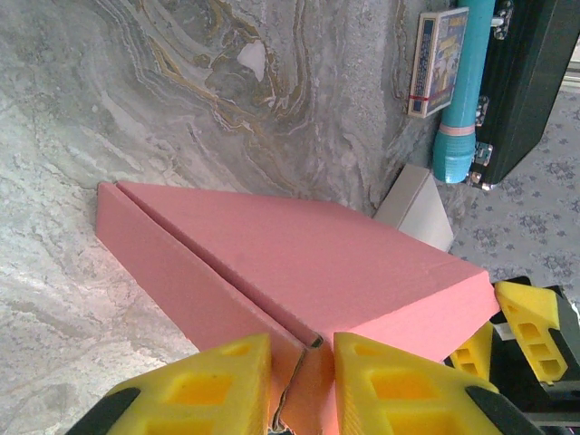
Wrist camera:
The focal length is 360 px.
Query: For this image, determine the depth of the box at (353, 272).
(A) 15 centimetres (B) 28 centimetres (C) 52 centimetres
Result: A
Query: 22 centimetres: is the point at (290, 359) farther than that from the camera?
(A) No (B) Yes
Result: A
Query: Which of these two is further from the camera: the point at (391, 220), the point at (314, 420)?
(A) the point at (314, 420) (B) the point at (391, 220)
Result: B
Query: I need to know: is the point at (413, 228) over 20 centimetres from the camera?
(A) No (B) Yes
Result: B
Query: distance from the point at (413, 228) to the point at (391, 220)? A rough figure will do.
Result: 4 centimetres
